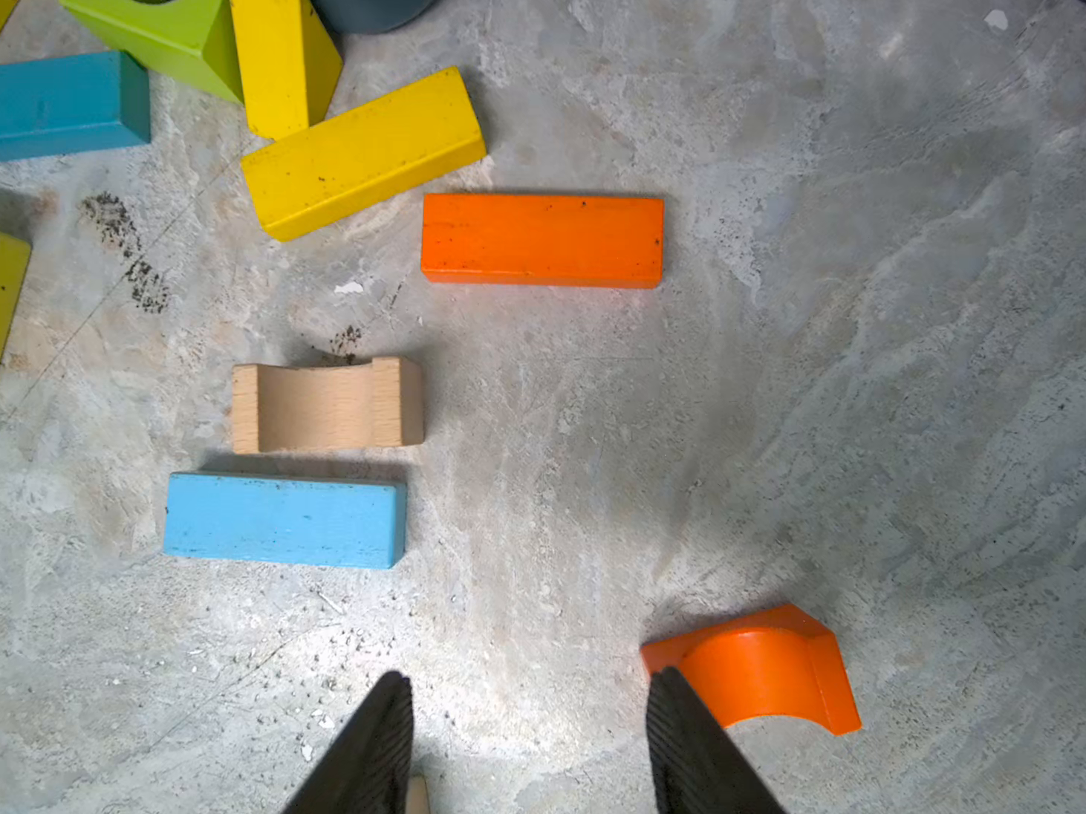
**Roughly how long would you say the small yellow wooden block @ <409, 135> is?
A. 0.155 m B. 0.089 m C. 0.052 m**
B. 0.089 m

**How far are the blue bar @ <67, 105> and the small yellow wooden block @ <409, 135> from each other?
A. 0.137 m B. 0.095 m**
A. 0.137 m

